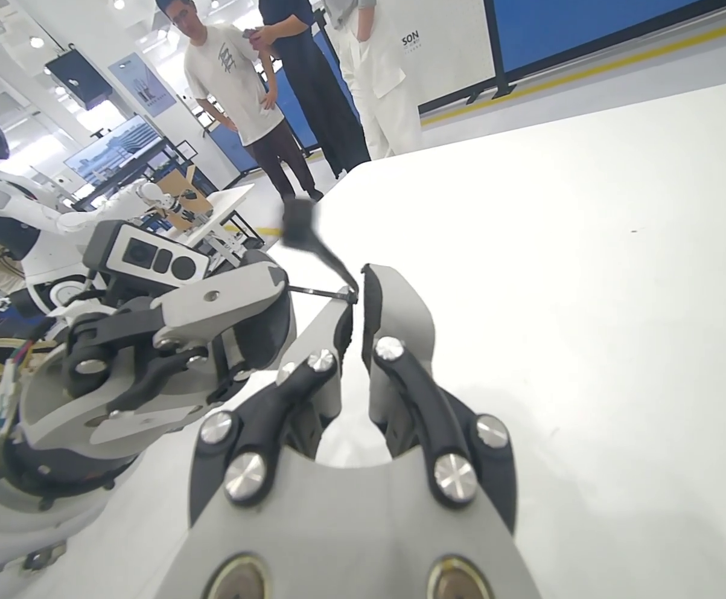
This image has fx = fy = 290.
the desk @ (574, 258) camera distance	23.2 cm
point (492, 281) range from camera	25.7 cm
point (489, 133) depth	168.9 cm
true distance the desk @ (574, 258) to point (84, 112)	539.5 cm
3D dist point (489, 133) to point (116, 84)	449.2 cm
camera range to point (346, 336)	10.9 cm
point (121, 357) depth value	10.6 cm
